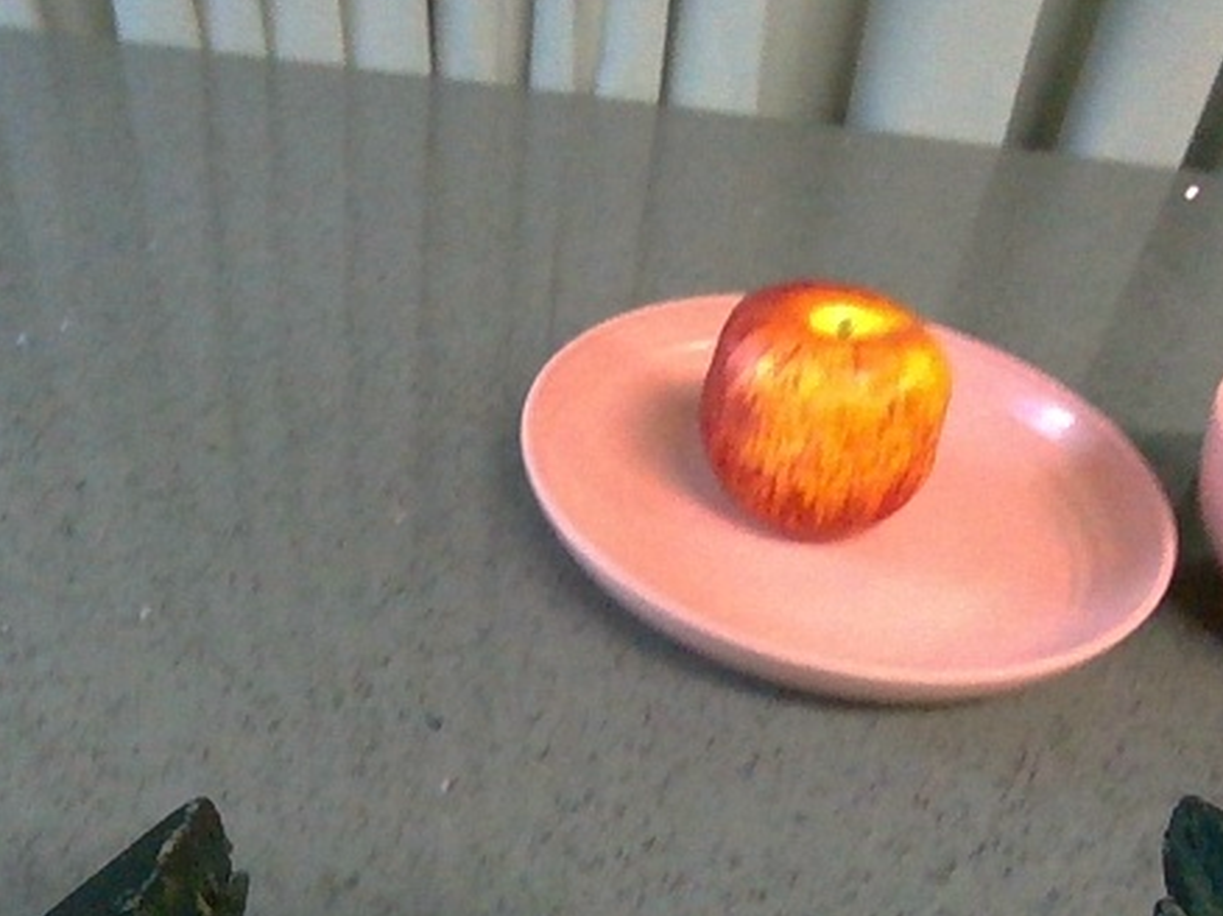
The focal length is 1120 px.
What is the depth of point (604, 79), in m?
0.67
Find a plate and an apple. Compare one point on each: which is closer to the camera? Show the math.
Plate: at (1028, 557), depth ≈ 33.6 cm
Apple: at (830, 381), depth ≈ 29.5 cm
Comparison: 29.5 < 33.6
Answer: apple
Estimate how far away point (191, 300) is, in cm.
43.6
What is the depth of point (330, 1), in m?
0.65
